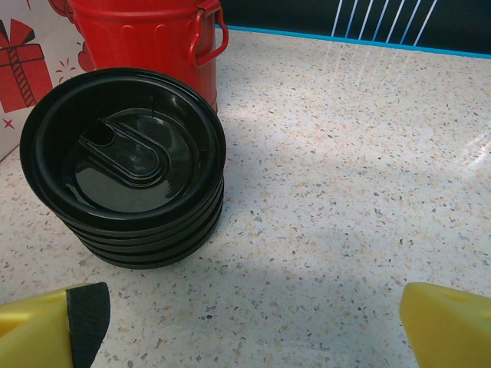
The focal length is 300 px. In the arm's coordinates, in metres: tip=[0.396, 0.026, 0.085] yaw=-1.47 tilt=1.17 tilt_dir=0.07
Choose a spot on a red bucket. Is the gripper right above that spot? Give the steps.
Red bucket: pixel (146, 34)
Spot straight below the gripper: (241, 354)
Gap right in the image ≈ -0.062 m
Gap up in the image ≈ 0.152 m
Image right, in the arm's axes = (cos(yaw), sin(yaw)) = (cos(-1.47), sin(-1.47)) = (0.101, -0.995)
Image up, in the arm's axes = (-sin(yaw), cos(yaw)) = (0.995, 0.101)
Move = gap right * image right + gap up * image up = -0.062 * (0.101, -0.995) + 0.152 * (0.995, 0.101) = (0.145, 0.077) m
Target = tip + move = (0.396, 0.026) + (0.145, 0.077) = (0.541, 0.103) m
Length of the move = sqrt(0.145^2 + 0.077^2) = 0.164 m
Lined up (within 0.02 m)? 0.164 >= 0.02, so no
